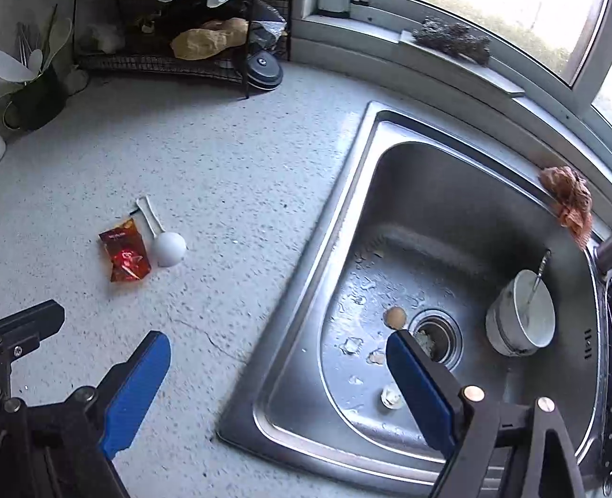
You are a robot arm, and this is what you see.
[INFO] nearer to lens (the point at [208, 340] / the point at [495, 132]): point at [208, 340]
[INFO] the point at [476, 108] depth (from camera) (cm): 34.4
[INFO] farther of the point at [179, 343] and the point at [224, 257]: point at [224, 257]
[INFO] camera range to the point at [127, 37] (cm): 32.2
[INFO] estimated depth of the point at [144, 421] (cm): 15.6
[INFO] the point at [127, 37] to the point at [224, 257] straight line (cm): 45.1
